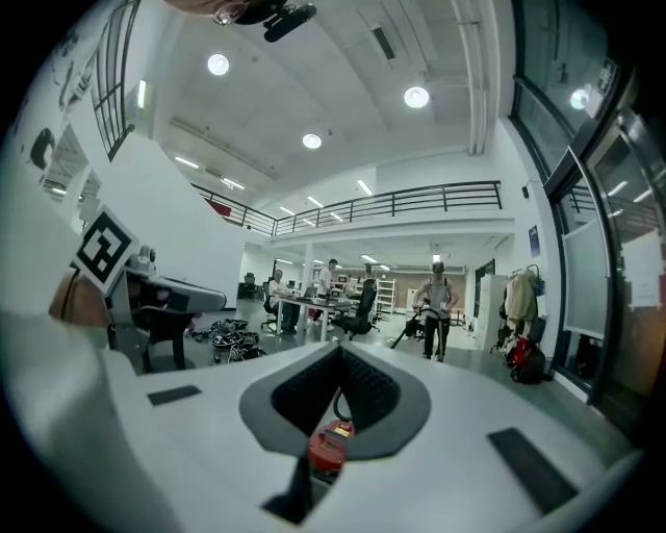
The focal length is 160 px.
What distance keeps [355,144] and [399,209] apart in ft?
9.38

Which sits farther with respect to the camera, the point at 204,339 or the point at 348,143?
the point at 348,143

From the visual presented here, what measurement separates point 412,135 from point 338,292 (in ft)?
16.66

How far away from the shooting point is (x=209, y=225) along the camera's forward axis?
3.25 meters

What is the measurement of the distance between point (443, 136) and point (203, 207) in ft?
21.55

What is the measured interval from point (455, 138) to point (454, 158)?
0.58 metres

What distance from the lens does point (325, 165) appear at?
5271 millimetres

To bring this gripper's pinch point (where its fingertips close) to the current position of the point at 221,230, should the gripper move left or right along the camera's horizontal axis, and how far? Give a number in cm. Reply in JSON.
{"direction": "left", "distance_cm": 320.6}

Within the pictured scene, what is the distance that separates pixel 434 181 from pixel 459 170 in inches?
30.73

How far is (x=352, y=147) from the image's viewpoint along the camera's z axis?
4584 mm

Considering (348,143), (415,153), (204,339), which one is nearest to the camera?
(204,339)

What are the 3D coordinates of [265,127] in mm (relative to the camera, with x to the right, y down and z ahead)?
(-2567, -4792, 4117)

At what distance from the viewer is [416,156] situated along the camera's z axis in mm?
3770

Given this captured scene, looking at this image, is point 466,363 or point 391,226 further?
point 391,226

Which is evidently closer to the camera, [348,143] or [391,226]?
[391,226]

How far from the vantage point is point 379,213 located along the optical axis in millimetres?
4228

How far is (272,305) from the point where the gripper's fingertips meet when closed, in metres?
3.50

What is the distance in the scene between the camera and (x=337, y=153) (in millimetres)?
4895

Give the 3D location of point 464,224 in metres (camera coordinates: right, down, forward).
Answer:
(2.693, -0.867, 2.782)

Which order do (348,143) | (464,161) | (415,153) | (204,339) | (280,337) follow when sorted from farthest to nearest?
(348,143) > (415,153) > (464,161) > (280,337) > (204,339)

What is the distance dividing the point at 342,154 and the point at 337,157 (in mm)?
224

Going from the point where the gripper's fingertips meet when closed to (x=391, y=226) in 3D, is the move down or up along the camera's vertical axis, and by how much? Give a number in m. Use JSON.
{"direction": "up", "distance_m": 1.007}

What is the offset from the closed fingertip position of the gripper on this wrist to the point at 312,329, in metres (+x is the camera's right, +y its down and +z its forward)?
(-0.619, 1.473, 3.379)

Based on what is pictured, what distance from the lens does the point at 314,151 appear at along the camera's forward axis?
5.09 meters

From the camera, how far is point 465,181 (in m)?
3.02

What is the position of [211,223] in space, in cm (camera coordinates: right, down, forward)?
(-329.0, -106.6, 330.6)

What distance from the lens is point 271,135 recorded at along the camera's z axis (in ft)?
14.56
